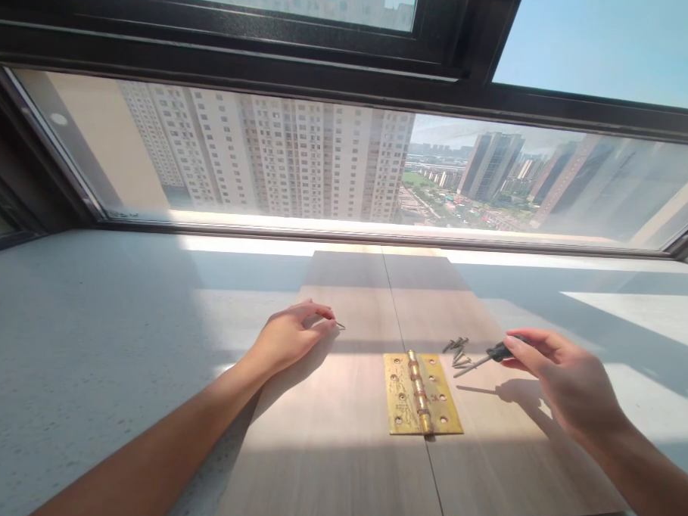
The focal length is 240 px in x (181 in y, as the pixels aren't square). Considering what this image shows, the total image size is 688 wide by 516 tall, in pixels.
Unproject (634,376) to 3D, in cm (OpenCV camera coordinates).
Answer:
(41.2, 22.4, 29.0)

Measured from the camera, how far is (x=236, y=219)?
0.80 m

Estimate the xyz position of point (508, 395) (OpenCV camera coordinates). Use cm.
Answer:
(19.4, 21.5, 26.3)

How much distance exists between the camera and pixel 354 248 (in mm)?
608

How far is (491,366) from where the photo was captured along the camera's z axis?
11.48 inches

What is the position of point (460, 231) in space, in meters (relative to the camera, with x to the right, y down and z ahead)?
(0.444, -0.134, 0.846)

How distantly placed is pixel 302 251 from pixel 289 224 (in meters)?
0.25

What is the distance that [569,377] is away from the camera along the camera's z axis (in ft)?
0.62

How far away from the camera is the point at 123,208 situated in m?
0.74

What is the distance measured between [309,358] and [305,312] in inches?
2.92

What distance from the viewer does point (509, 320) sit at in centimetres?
37.8

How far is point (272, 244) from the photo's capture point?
25.45 inches

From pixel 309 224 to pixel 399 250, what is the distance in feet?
1.19

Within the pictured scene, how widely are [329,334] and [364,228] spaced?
0.57 m

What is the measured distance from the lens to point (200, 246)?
2.046 ft

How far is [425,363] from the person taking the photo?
0.30 metres
